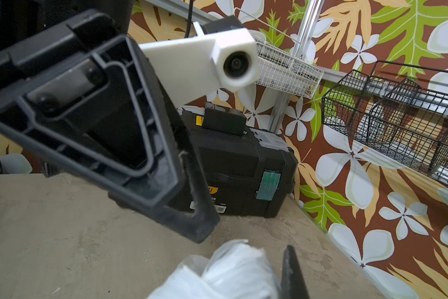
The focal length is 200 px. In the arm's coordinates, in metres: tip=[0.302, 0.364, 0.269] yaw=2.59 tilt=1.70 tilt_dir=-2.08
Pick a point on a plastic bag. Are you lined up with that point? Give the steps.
Plastic bag: pixel (236, 285)
Where the gripper would land if lowered vertically: below the image
Offset right in the image ≈ -0.011 m
Offset up in the image ≈ -0.023 m, ignoring height (the point only appears above the landing spot because of the viewpoint)
Image right, in the arm's axes = (cos(yaw), sin(yaw)) = (cos(2.59), sin(2.59)) = (-0.852, 0.524)
Image up, in the arm's axes = (-sin(yaw), cos(yaw)) = (-0.524, -0.852)
Move = offset right × image right + offset up × image up = -0.011 × (-0.852, 0.524) + (-0.023) × (-0.524, -0.852) = (0.021, 0.014) m
Target = tip + move = (0.302, 0.364) + (0.021, 0.014) = (0.323, 0.378) m
Length of the move = √(0.021² + 0.014²) = 0.025 m
Lined up (within 0.02 m)? 0.025 ≥ 0.02, so no
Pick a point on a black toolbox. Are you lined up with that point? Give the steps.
Black toolbox: pixel (250, 162)
Where the gripper would land if lowered vertically: below the image
Offset right in the image ≈ 0.022 m
Offset up in the image ≈ 0.347 m
Image right, in the arm's axes = (cos(yaw), sin(yaw)) = (cos(2.59), sin(2.59)) = (-0.852, 0.524)
Image up, in the arm's axes = (-sin(yaw), cos(yaw)) = (-0.524, -0.852)
Move = offset right × image right + offset up × image up = 0.022 × (-0.852, 0.524) + 0.347 × (-0.524, -0.852) = (-0.201, -0.284) m
Target = tip + move = (0.302, 0.364) + (-0.201, -0.284) = (0.101, 0.080) m
Length of the move = √((-0.201)² + (-0.284)²) = 0.348 m
Lined up (within 0.02 m)? 0.348 ≥ 0.02, so no
